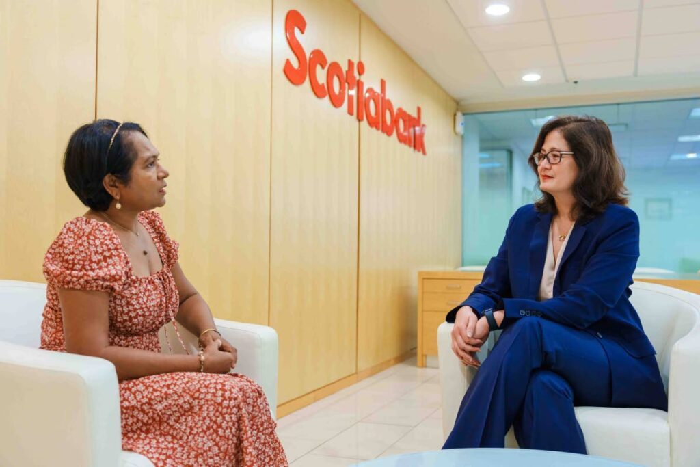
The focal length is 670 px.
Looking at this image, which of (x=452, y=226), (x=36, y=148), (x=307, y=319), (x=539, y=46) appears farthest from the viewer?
(x=452, y=226)

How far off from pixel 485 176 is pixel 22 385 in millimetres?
7366

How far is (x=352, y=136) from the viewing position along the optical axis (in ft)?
16.2

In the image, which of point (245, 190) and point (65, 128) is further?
point (245, 190)

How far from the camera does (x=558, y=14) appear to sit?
508 centimetres

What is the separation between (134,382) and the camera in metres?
1.69

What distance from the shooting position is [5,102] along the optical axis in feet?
7.29

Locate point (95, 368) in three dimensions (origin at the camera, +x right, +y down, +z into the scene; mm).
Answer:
(-539, 285, 1410)

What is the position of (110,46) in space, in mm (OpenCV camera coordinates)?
(-947, -741, 2635)

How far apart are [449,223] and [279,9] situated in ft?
14.4

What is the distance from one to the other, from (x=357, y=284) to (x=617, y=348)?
296 centimetres

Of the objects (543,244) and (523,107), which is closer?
(543,244)

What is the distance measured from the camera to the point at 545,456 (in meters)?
1.47

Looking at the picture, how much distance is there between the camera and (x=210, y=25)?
3.26 meters

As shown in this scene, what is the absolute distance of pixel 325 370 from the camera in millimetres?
4465

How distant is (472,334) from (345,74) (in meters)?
2.95

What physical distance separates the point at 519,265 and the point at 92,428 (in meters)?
1.60

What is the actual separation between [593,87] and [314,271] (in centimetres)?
468

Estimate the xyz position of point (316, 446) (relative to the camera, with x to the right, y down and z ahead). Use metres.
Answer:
(-0.16, 1.05, 3.29)

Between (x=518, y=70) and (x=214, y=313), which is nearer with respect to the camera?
(x=214, y=313)

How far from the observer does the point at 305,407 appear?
417 cm

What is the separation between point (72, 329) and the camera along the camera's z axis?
5.38 ft

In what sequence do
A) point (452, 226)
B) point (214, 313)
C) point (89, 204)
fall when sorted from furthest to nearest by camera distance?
point (452, 226) → point (214, 313) → point (89, 204)
